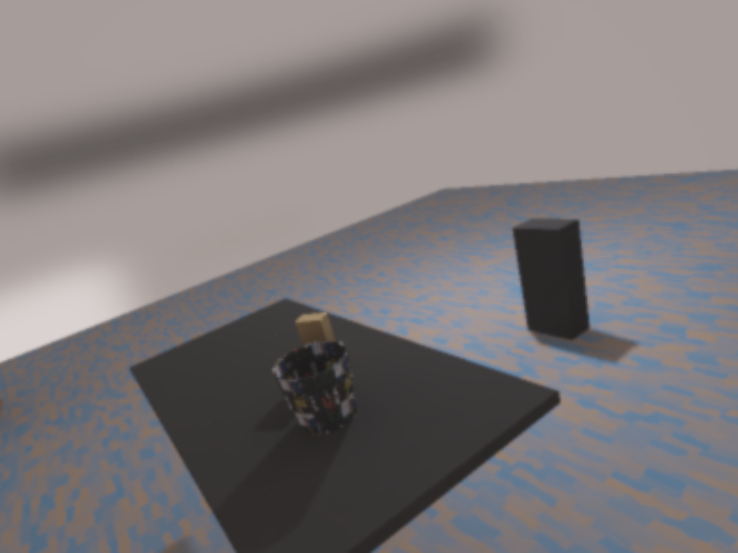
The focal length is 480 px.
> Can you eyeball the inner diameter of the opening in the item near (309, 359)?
14.7 cm
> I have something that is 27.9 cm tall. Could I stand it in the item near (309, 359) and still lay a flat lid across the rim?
no
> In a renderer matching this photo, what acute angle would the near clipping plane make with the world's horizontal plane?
73 deg
